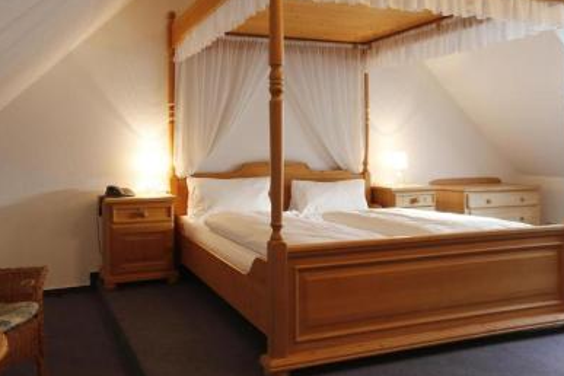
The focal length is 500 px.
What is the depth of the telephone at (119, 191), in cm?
415.0
